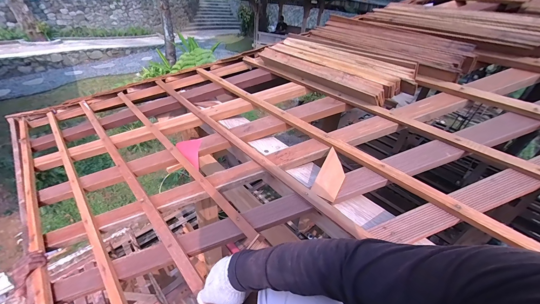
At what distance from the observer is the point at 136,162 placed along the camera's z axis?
1.032m

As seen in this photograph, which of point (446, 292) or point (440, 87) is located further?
point (440, 87)

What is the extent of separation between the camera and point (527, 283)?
18.4cm

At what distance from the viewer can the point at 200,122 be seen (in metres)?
1.104

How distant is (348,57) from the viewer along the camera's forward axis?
927 millimetres

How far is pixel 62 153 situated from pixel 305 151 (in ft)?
4.240

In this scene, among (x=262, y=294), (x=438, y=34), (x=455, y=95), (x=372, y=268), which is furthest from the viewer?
(x=438, y=34)

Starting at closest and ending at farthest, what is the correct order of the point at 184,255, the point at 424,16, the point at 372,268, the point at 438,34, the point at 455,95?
the point at 372,268 < the point at 184,255 < the point at 455,95 < the point at 438,34 < the point at 424,16

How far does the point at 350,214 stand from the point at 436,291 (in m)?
0.459

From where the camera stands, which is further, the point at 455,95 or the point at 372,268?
the point at 455,95

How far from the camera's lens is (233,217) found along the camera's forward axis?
2.323ft

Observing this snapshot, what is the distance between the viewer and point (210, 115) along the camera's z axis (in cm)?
107.2

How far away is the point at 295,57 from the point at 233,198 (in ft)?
2.901

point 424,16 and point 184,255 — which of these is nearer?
point 184,255

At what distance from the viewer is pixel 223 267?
1.550 ft

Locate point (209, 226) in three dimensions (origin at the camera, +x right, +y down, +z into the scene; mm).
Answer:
(-197, 244, 747)

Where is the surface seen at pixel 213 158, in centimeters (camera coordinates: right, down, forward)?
(-39.3, 4.8, 158.3)

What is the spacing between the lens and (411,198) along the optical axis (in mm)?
632

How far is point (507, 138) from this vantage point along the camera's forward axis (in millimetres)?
689

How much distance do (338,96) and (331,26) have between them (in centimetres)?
42.1

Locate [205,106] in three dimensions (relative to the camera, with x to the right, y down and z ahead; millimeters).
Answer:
(-343, -244, 1213)

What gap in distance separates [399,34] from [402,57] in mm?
161
